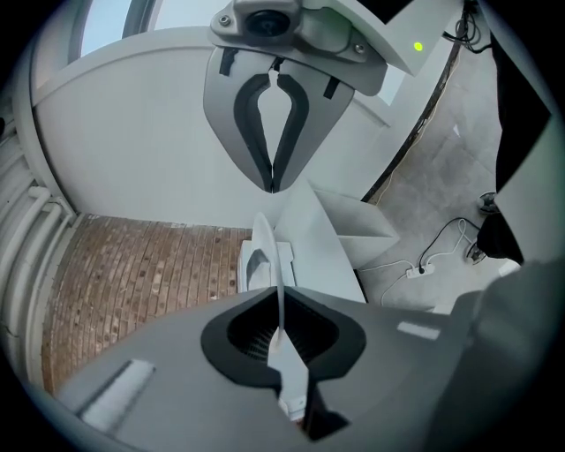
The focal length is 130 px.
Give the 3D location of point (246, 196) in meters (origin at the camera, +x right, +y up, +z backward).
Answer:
(-0.229, 0.184, -0.828)

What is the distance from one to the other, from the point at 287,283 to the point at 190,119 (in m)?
0.88

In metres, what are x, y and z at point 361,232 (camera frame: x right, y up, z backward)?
(0.557, -0.053, -0.858)

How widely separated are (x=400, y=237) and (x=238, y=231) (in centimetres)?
118.5

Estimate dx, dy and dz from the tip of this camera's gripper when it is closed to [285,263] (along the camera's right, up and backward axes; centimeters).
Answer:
(0.7, -12.7, -49.9)

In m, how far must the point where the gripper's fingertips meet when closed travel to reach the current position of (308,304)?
0.04

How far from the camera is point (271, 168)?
10.3cm

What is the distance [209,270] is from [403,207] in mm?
1347

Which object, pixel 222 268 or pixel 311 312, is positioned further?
pixel 222 268

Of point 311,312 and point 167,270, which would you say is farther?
point 167,270

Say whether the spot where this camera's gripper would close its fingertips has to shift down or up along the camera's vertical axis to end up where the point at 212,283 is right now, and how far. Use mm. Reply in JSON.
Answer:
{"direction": "down", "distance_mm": 298}

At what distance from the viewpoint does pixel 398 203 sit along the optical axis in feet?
2.49

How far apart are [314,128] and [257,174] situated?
0.05 meters

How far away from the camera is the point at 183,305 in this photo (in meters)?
0.56

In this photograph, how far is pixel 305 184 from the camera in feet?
2.01

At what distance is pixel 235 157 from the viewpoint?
0.09 meters

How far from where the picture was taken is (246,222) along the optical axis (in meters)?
1.00

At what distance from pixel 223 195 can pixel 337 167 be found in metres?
0.73

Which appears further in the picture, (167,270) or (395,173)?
(395,173)

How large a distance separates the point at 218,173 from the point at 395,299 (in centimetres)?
139.5

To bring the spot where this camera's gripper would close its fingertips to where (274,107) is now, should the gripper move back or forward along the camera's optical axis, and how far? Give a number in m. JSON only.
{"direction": "forward", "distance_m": 0.375}

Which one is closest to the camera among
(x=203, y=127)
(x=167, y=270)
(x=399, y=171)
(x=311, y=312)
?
(x=311, y=312)

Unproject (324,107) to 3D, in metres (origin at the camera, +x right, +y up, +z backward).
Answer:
(0.026, 0.074, -0.065)

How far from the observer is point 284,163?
0.10m

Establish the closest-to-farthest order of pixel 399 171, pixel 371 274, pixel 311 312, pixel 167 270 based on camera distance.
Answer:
pixel 311 312 < pixel 167 270 < pixel 399 171 < pixel 371 274

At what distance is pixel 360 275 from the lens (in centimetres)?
99.3

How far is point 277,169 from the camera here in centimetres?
10.1
